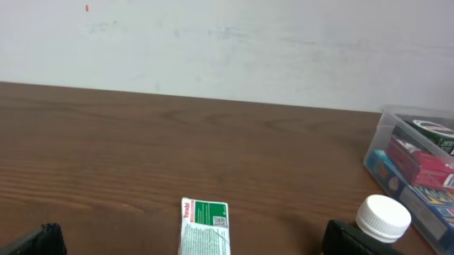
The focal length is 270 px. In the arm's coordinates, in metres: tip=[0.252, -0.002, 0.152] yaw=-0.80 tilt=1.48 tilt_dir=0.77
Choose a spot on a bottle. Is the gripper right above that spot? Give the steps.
Bottle: pixel (382, 221)
Going straight down, the gripper lands: below the picture
Gap right in the picture ≈ 0.145 m
Gap up in the picture ≈ 0.072 m
Picture right, in the arm's axes = (cos(yaw), sin(yaw)) = (cos(-0.80), sin(-0.80)) = (0.697, -0.717)
Picture up, in the arm's axes = (-sin(yaw), cos(yaw)) = (0.717, 0.697)
Move = gap right × picture right + gap up × picture up = 0.145 × (0.697, -0.717) + 0.072 × (0.717, 0.697) = (0.153, -0.054) m
Goal = tip + move = (0.252, -0.002) + (0.153, -0.054) = (0.405, -0.056) m
Length of the move = √(0.153² + (-0.054)²) = 0.162 m
Lined up (within 0.02 m)? 0.162 ≥ 0.02, so no
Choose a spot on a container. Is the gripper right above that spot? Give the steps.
Container: pixel (408, 162)
Going straight down, the gripper lands: below the picture
Gap right in the picture ≈ 0.295 m
Gap up in the picture ≈ 0.221 m
Picture right, in the arm's axes = (cos(yaw), sin(yaw)) = (cos(-0.80), sin(-0.80)) = (0.697, -0.717)
Picture up, in the arm's axes = (-sin(yaw), cos(yaw)) = (0.717, 0.697)
Move = gap right × picture right + gap up × picture up = 0.295 × (0.697, -0.717) + 0.221 × (0.717, 0.697) = (0.364, -0.057) m
Goal = tip + move = (0.252, -0.002) + (0.364, -0.057) = (0.616, -0.059) m
Length of the move = √(0.364² + (-0.057)²) = 0.368 m
Lined up (within 0.02 m)? 0.368 ≥ 0.02, so no
